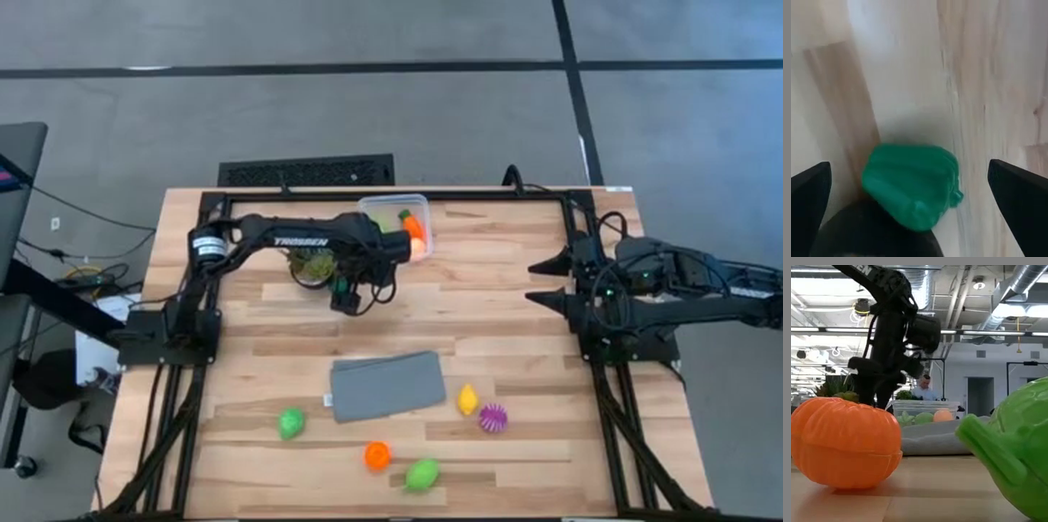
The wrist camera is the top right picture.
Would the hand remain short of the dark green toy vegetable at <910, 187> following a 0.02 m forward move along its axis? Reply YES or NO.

NO.

